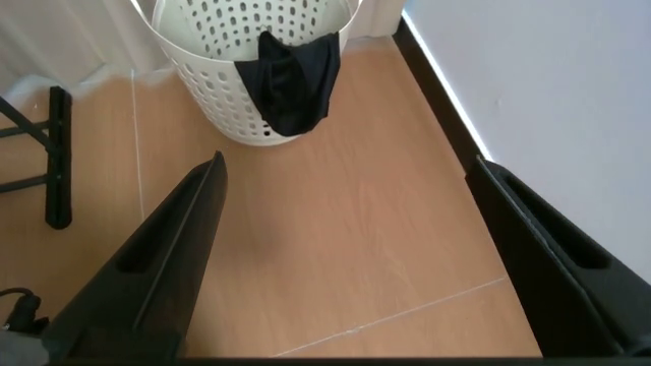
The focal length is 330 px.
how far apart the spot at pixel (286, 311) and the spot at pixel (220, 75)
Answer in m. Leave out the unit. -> 0.501
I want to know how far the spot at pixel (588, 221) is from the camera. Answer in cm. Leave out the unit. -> 61.5
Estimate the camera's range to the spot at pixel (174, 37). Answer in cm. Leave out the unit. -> 71.6
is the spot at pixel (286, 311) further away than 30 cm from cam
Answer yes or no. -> yes
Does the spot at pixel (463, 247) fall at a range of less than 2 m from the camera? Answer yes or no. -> yes
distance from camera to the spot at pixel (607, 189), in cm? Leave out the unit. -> 56.7
